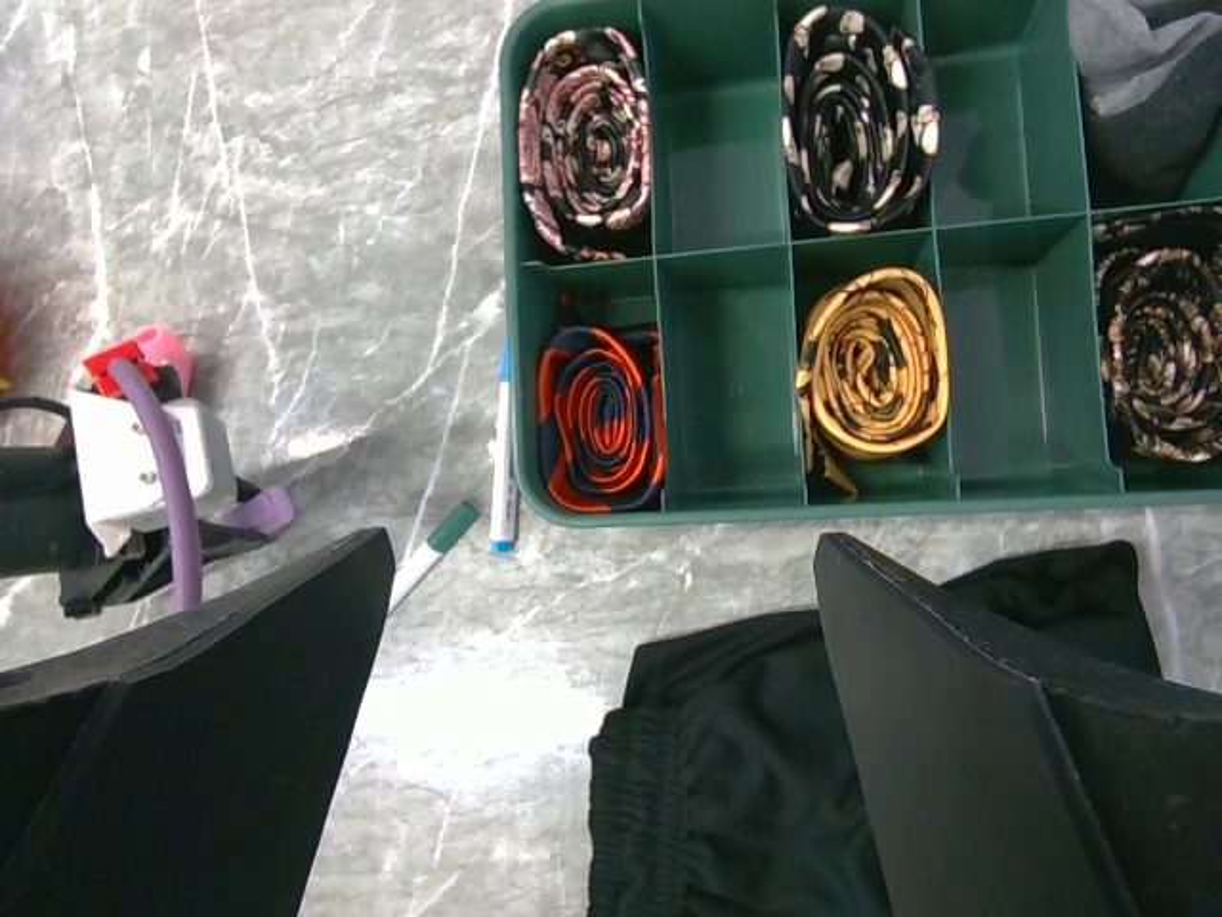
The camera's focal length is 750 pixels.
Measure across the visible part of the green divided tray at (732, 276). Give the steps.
Actual span ≈ 24.5 cm
Opposite edges: (506, 262), (1091, 262)
Apparent span = 1091 - 506 = 585 px
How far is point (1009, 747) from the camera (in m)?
0.074
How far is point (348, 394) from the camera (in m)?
0.440
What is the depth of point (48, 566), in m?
0.323
